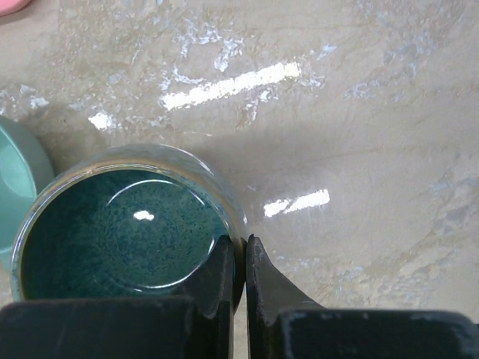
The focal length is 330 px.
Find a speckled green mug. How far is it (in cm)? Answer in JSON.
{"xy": [130, 220], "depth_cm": 17.1}
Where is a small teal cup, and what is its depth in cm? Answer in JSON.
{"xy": [10, 164], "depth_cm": 24.5}
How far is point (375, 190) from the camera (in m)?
0.260
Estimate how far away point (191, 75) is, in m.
0.237
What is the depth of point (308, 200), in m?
0.261
